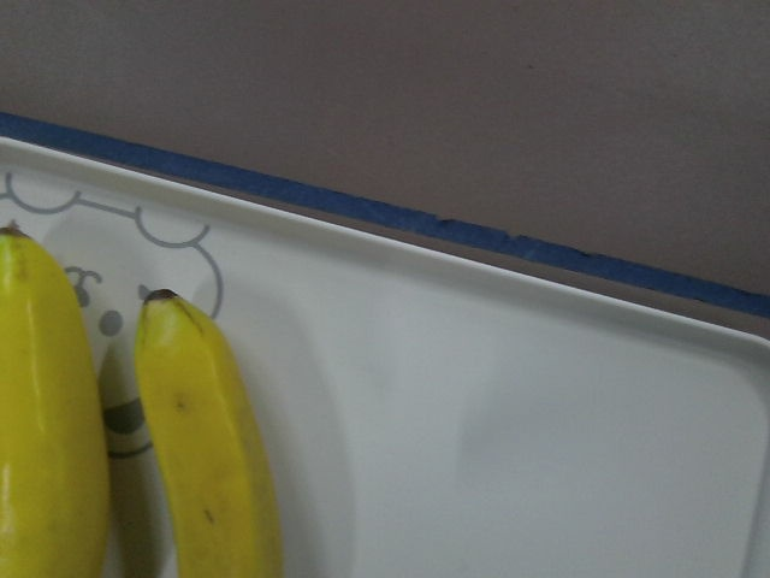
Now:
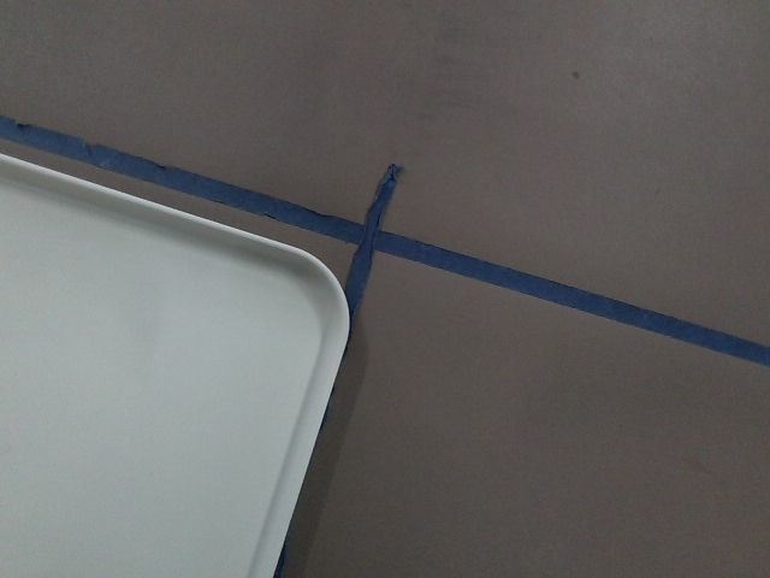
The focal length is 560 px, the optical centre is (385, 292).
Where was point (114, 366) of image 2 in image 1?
[569, 472]
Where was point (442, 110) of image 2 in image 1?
out of view
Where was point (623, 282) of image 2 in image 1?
out of view
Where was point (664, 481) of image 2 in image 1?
out of view
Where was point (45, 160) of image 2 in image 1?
[471, 256]
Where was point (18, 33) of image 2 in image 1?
[429, 125]
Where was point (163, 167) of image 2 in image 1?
[588, 255]
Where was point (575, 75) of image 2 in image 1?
out of view
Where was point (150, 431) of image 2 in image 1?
[613, 541]
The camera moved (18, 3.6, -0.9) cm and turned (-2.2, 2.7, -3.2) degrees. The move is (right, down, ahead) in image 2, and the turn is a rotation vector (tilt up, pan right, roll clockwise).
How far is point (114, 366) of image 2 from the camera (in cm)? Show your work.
Match in image 1: (569, 472)
Lens distortion: small
Corrected for the turn = (569, 472) rotated by (2.2, -2.7, 3.2) degrees = (529, 455)
Shift in x = 529 - 114 = 415 px
Pixels from centre = 529 - 385 = 144 px
Depth = (focal length * move right - pixels from centre * move ahead) / shift = (560 * 18 - 144 * (-0.9)) / 415 = (10080 - (-129.6)) / 415 = 10209.6 / 415 = 24.6 cm
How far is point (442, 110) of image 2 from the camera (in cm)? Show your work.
Match in image 1: out of view, so can't triangulate
Depth by eye: about 27.3 cm
